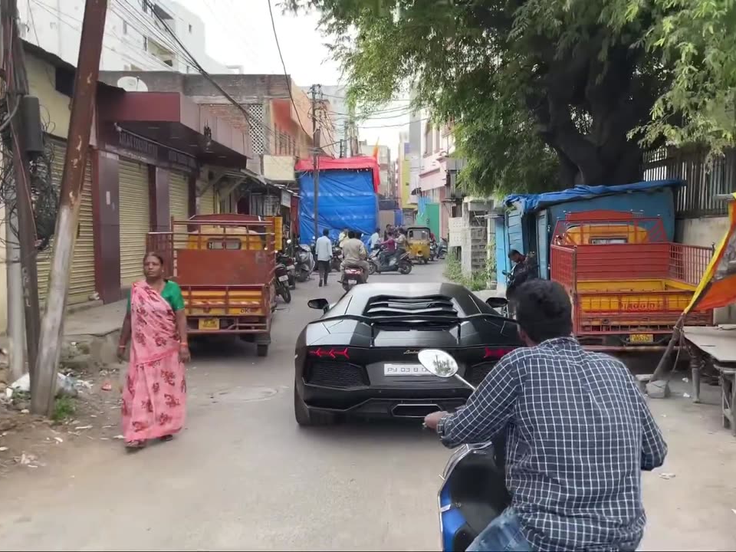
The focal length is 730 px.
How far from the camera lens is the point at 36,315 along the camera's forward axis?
6.81 m

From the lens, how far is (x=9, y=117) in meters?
6.62

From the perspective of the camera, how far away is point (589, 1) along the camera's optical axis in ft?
28.1

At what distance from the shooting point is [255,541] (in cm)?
403

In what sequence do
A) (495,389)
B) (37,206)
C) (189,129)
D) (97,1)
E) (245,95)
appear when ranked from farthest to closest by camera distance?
(245,95) → (189,129) → (37,206) → (97,1) → (495,389)

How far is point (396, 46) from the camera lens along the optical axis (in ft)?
42.9

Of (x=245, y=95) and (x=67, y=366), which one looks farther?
(x=245, y=95)

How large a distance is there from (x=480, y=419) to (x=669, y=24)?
5.45 metres

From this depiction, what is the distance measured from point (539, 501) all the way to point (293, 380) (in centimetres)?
675

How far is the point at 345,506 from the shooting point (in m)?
4.56

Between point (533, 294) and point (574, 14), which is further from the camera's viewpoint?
point (574, 14)

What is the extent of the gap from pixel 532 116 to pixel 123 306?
831cm

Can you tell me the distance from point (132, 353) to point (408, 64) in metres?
9.85

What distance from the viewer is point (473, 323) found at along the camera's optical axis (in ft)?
19.8

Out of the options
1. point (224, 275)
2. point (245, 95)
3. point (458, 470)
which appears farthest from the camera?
point (245, 95)

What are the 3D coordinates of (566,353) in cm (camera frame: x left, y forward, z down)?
(-61, 222, 24)

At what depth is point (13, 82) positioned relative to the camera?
21.9 ft

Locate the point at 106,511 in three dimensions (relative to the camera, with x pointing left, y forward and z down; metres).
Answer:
(1.61, 4.52, 1.45)

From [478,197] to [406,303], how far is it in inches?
511

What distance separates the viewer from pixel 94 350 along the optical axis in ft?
30.4

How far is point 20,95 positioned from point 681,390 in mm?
7213

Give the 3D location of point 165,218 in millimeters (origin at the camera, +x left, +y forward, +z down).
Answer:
(4926, 17795, -1388)

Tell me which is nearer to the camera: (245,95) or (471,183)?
(471,183)
